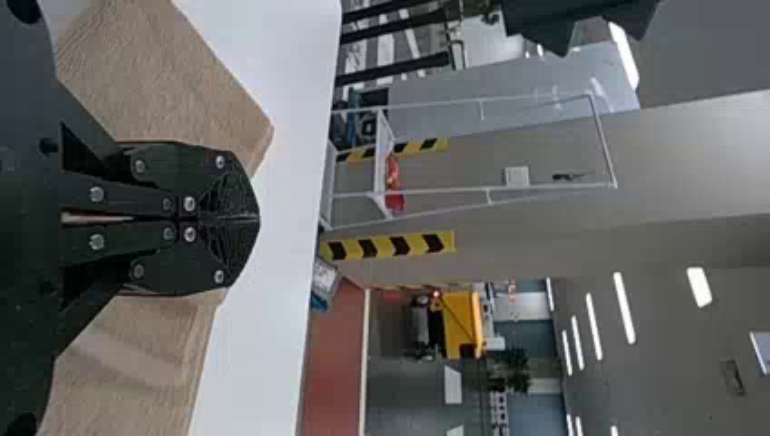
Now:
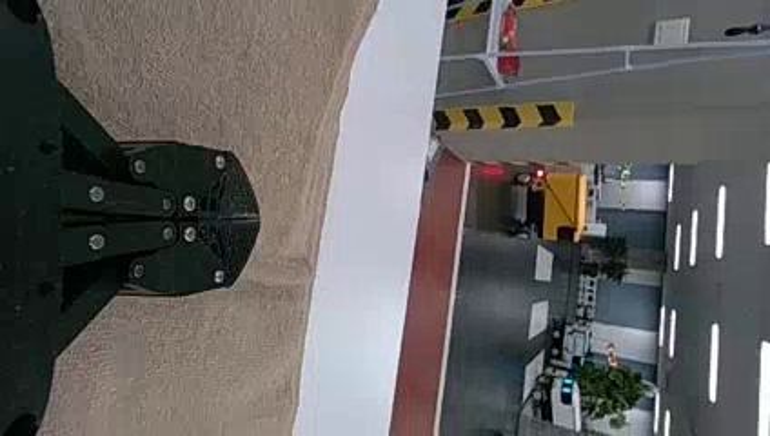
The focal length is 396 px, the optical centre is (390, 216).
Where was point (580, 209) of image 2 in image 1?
[476, 326]
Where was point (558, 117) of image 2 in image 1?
[441, 244]
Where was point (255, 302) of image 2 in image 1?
out of view
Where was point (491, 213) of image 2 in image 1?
[394, 338]
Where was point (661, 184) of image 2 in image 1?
[543, 295]
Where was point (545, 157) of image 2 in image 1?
[437, 279]
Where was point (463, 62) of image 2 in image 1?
[355, 199]
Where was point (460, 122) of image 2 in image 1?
[355, 252]
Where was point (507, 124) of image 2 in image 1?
[398, 252]
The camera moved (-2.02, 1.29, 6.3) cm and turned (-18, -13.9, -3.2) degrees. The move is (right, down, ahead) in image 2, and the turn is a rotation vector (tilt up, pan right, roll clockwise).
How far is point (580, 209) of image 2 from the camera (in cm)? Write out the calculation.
Match in image 1: (476, 326)
Lens distortion: small
With the camera's turn undone = (476, 326) rotated by (18, 13.9, 3.2) degrees = (576, 210)
Parallax in x = 576 - 580 = -4 px, too small to triangulate
Depth ≈ 416.9 cm
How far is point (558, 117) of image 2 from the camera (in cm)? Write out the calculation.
Match in image 1: (441, 244)
Lens distortion: small
With the camera's turn undone = (441, 244) rotated by (18, 13.9, 3.2) degrees = (549, 121)
Parallax in x = 549 - 558 = -9 px, too small to triangulate
Depth ≈ 189.8 cm
